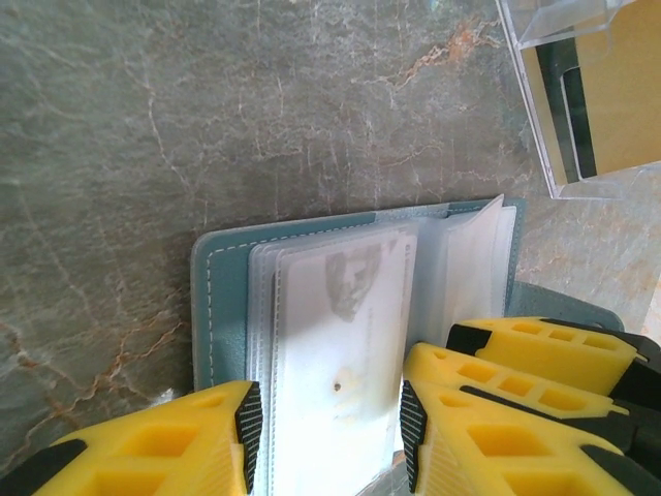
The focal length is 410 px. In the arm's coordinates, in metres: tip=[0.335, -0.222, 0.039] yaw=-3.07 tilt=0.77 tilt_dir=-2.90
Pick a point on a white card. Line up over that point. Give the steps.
White card: at (346, 331)
Where the gripper would land: (291, 371)
Error right in the picture ~ 0.019 m
Error up in the picture ~ 0.004 m
Picture right, in the arm's axes = (cos(yaw), sin(yaw)) = (cos(-3.07), sin(-3.07)) = (-0.997, -0.072)
Picture up, in the arm's axes = (-sin(yaw), cos(yaw)) = (0.072, -0.997)
Move = error right * picture right + error up * picture up = 0.019 * (-0.997, -0.072) + 0.004 * (0.072, -0.997) = (-0.019, -0.005) m
Goal = tip + move = (0.335, -0.222) + (-0.019, -0.005) = (0.316, -0.227) m
Length of the move = sqrt((-0.019)**2 + (-0.005)**2) = 0.01965 m
Lined up before the move (within 0.02 m)? 0.01965 < 0.02, so yes
